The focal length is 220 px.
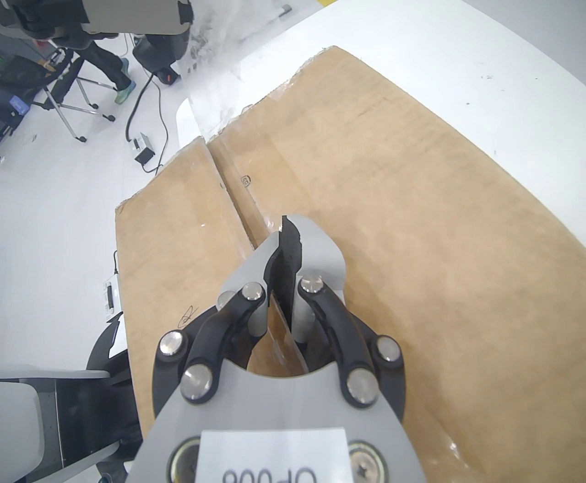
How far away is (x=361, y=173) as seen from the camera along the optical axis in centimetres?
12.3

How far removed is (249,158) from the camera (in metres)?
0.160

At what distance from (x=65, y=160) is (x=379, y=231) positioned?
9.801 ft

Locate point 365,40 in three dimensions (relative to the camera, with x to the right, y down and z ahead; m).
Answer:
(0.151, -0.352, 0.379)

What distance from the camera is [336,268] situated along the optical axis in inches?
3.50

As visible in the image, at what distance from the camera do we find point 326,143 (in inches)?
5.44

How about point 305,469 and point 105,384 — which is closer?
point 305,469

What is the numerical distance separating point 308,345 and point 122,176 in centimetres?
198.7

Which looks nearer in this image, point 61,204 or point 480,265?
point 480,265

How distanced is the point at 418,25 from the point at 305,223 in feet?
1.578

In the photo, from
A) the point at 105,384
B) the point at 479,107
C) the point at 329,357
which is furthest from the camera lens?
the point at 105,384

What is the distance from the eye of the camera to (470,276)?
3.46 inches

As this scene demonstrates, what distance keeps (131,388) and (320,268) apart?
0.820 meters

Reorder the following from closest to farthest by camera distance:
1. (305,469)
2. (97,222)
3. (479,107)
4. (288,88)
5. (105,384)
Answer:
(305,469) → (288,88) → (479,107) → (105,384) → (97,222)

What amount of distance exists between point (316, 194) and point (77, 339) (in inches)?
70.72

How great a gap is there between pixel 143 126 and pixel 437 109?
2.078 m

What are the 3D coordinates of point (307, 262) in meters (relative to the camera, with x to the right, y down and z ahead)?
(0.009, 0.012, 0.089)

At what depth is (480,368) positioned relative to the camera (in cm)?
7.7

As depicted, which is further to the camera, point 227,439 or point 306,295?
point 306,295

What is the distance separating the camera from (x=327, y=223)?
4.78 inches

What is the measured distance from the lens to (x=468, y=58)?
29.3 centimetres

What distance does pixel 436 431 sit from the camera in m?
0.075

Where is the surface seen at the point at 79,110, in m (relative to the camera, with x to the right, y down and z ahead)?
(-1.919, -1.156, 1.950)
